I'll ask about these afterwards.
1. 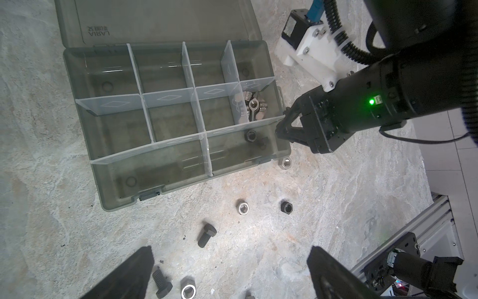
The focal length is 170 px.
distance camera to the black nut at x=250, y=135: 13 inches
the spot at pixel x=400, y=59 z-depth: 5 inches
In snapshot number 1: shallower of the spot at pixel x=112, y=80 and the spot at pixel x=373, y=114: the spot at pixel x=373, y=114
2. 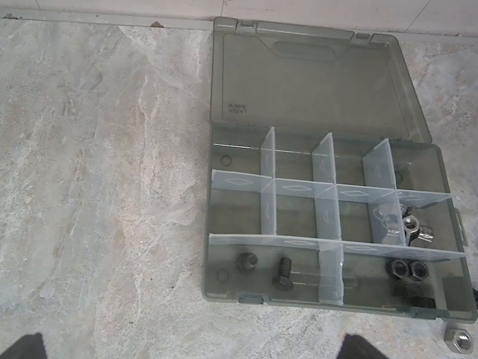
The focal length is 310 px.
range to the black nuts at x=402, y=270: 17 inches
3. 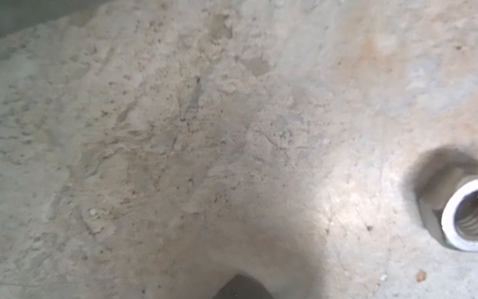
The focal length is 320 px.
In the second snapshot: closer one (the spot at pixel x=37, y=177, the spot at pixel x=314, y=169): the spot at pixel x=37, y=177
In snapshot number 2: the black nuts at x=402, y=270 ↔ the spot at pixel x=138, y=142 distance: 15 inches
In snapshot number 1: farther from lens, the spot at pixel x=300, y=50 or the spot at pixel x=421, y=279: the spot at pixel x=421, y=279
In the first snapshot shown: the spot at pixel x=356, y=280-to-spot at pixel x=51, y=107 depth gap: 7 inches
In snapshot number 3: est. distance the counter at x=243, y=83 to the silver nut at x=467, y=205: 3 inches
